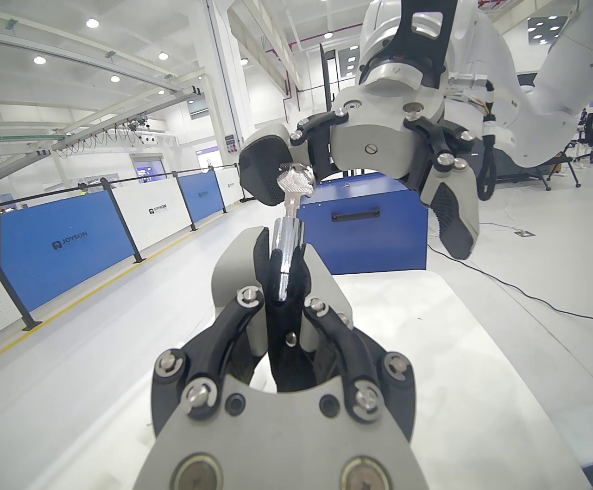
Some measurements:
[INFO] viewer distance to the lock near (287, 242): 0.4 feet
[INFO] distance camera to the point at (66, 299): 8.0 feet
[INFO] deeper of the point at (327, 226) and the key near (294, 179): the point at (327, 226)
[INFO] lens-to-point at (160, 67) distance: 14.6 feet
